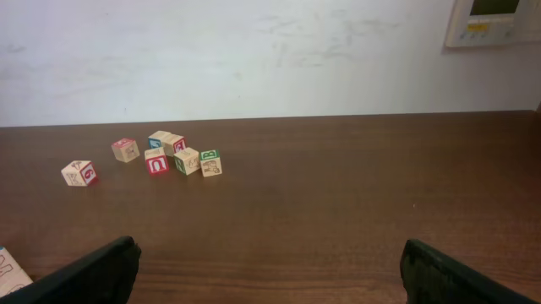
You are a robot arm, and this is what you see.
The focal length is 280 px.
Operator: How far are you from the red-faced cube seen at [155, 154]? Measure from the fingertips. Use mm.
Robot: about 389 millimetres
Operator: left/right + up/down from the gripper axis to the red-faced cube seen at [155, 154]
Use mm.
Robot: 183 millimetres to the left, then 116 millimetres down
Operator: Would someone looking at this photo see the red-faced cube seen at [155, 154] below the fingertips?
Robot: no
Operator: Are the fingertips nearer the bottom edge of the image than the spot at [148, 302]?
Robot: no
